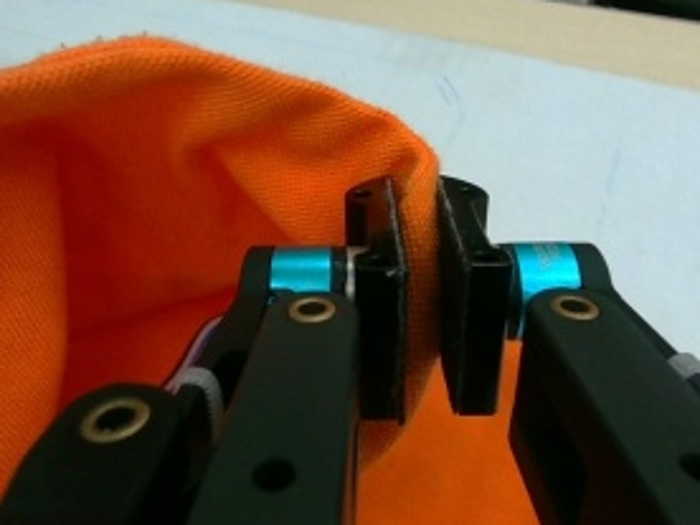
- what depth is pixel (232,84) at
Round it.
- 11 cm.
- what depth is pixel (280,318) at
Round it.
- 7 cm.
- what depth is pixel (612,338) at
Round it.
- 7 cm.
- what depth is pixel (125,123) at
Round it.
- 12 cm.
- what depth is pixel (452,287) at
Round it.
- 9 cm.
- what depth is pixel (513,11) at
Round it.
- 31 cm.
